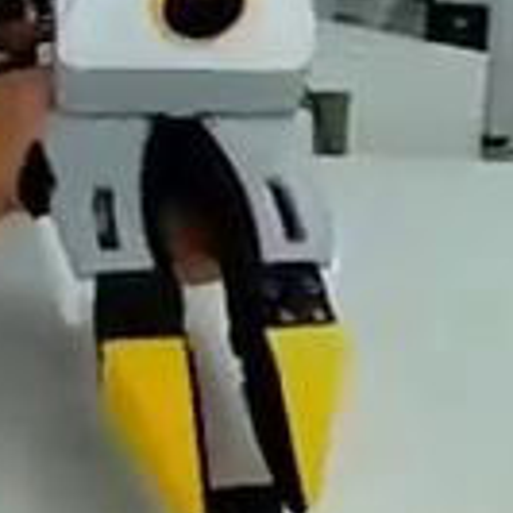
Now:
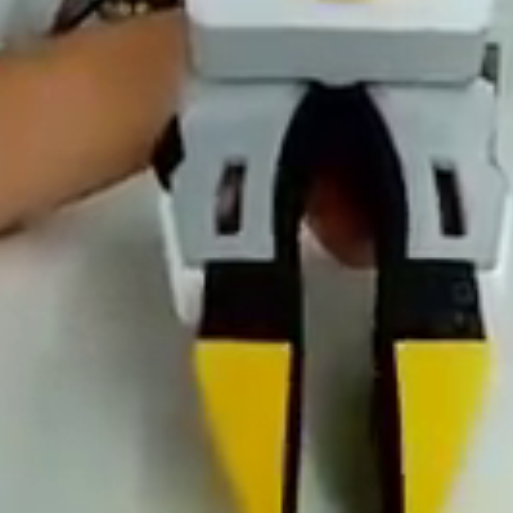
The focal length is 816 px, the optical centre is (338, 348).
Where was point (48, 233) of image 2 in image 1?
out of view
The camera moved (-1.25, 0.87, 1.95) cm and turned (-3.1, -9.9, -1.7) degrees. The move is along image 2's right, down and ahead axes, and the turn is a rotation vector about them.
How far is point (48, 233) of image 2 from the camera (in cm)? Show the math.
Match in image 1: out of view, so can't triangulate
Estimated depth ~ 34.5 cm
